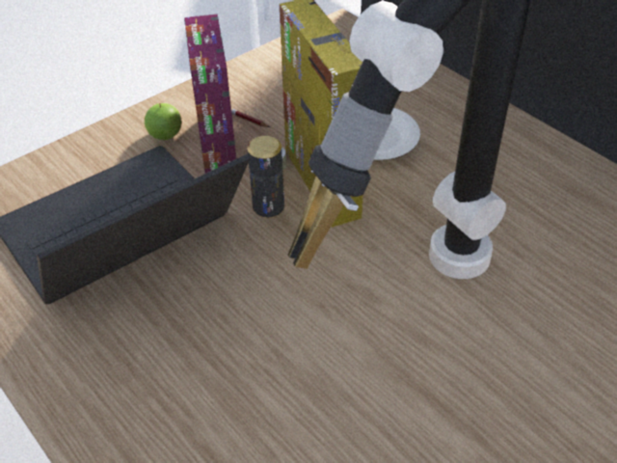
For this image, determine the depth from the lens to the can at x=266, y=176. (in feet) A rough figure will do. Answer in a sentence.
The can at x=266, y=176 has a depth from the camera of 4 ft.
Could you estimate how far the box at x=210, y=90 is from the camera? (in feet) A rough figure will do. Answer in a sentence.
The camera sees the box at x=210, y=90 at a depth of 4 ft.
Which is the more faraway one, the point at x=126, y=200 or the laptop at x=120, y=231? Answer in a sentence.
Comparing how far the point at x=126, y=200 and the laptop at x=120, y=231 are from the camera, the farther is the point at x=126, y=200.
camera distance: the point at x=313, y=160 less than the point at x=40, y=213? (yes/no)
Yes
